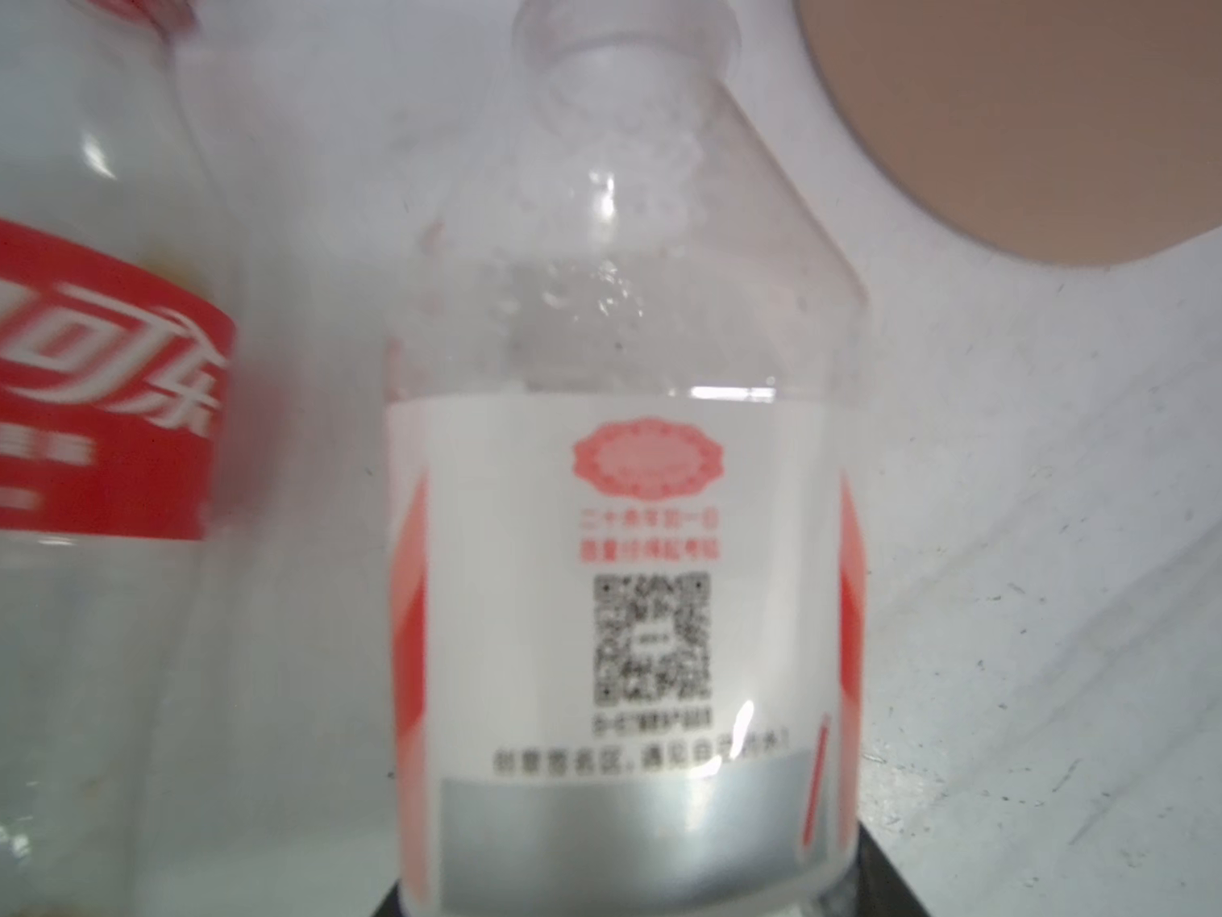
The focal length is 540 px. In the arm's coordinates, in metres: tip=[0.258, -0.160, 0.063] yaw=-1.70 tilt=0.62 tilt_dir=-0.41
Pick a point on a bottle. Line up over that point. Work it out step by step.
Bottle: pixel (35, 230)
Where the gripper would land: (595, 711)
Error right in the image ≈ -0.098 m
Error up in the image ≈ 0.087 m
Image right, in the arm's axes = (cos(yaw), sin(yaw)) = (cos(-1.70), sin(-1.70)) = (-0.129, -0.992)
Image up, in the arm's axes = (-sin(yaw), cos(yaw)) = (0.992, -0.129)
Move = error right * image right + error up * image up = -0.098 * (-0.129, -0.992) + 0.087 * (0.992, -0.129) = (0.099, 0.086) m
Target = tip + move = (0.258, -0.160) + (0.099, 0.086) = (0.357, -0.074) m
Distance to move = sqrt(0.099^2 + 0.086^2) = 0.131 m
Lined up already (within 0.02 m)? 0.131 >= 0.02, so no
